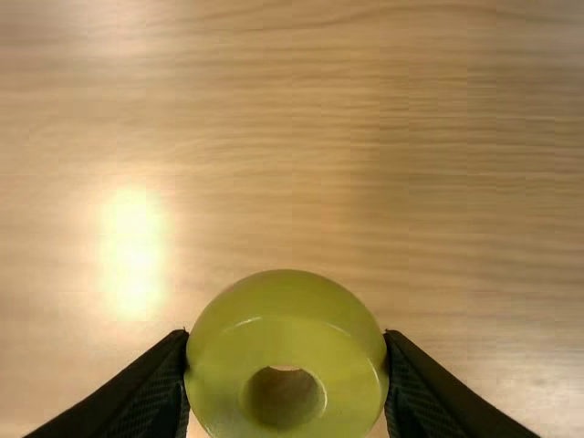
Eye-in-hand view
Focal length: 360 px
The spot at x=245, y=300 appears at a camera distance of 7.8cm.
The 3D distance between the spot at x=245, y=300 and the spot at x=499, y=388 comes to 21.8cm.
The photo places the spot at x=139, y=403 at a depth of 6.4cm.
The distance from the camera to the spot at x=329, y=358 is 7.5cm.
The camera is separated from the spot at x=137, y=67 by 18.4cm.
